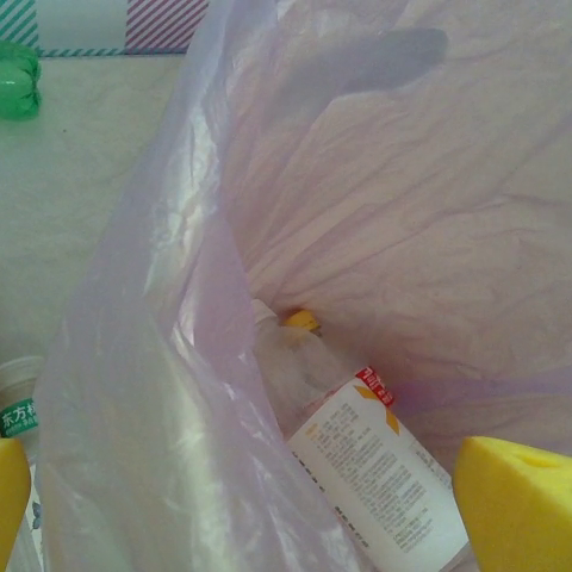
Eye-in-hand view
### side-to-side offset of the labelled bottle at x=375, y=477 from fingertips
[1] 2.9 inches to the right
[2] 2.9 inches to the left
1

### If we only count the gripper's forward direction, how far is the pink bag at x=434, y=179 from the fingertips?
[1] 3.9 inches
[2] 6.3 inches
2

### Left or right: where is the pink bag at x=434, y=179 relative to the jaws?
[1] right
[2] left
1

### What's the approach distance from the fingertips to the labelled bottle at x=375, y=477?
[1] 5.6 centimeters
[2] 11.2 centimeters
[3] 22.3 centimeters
2

